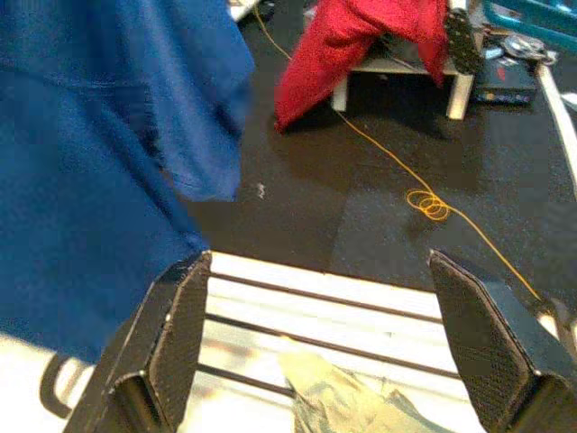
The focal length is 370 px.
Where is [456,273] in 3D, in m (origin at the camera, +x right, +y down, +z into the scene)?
(0.045, 0.016, 0.096)

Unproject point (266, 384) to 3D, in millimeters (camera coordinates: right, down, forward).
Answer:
(-43, 368, 790)

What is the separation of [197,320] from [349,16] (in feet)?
3.869

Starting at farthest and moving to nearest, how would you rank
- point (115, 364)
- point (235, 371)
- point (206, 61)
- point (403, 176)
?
point (403, 176), point (235, 371), point (206, 61), point (115, 364)

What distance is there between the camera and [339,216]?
108.6cm

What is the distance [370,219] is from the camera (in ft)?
3.493

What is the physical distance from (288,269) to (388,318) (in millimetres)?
278

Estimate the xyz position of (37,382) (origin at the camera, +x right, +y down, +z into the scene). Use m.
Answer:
(-0.549, 0.374, 0.816)

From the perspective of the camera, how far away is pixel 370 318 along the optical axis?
0.869 meters

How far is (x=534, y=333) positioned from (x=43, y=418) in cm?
97.5

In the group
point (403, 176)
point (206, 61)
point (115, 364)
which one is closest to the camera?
point (115, 364)

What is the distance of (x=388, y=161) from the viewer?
48.30 inches

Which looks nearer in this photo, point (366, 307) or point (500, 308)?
point (500, 308)

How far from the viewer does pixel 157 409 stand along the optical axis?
0.232 ft

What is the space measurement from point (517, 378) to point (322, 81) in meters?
1.237

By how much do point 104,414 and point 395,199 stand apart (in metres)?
1.107

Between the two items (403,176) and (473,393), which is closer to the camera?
(473,393)

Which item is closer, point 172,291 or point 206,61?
point 172,291

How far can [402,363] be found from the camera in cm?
79.4

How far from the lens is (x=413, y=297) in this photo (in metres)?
0.895

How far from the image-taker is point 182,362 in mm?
82

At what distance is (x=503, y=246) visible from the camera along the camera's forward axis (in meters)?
0.963

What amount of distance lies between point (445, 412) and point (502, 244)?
0.465 meters
